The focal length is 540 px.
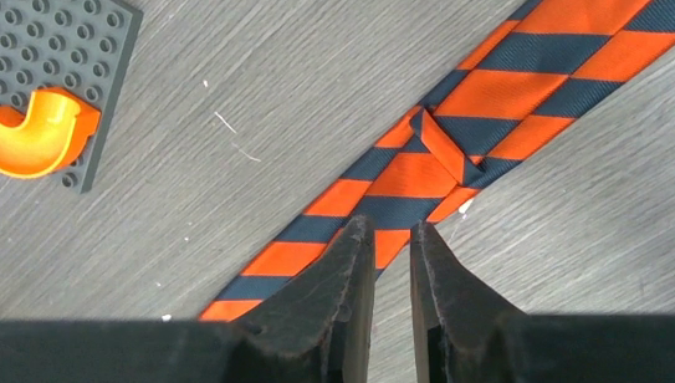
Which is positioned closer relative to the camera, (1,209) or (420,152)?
(420,152)

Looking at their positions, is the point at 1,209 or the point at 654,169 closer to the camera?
the point at 654,169

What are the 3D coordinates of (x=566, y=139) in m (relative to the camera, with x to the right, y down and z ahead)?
(0.114, -0.026, 0.255)

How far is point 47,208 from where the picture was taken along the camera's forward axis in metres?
0.391

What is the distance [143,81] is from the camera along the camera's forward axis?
33.0 centimetres

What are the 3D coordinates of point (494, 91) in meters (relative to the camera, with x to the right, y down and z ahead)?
(0.077, -0.049, 0.254)

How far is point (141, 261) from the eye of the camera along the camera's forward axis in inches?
14.87

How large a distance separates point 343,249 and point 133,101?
26.1 centimetres

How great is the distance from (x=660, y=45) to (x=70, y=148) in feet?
1.054

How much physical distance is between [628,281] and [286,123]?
203 mm

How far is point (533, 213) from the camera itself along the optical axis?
273 millimetres

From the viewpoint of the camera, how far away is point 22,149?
34.7 centimetres

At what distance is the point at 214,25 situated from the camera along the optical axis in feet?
0.993

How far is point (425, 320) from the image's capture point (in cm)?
8.1

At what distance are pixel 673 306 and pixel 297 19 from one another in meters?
0.248

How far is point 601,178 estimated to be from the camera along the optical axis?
255mm

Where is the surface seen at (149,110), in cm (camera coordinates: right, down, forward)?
(-11.1, -4.9, 33.6)

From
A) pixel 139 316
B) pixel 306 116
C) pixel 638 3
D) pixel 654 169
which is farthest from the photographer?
pixel 139 316

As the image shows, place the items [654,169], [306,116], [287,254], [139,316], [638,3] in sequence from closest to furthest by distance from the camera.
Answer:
[638,3] → [654,169] → [306,116] → [287,254] → [139,316]

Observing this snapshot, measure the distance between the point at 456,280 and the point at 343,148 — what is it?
207 millimetres

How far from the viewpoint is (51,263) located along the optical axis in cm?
40.7

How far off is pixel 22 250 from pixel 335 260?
1.234 feet
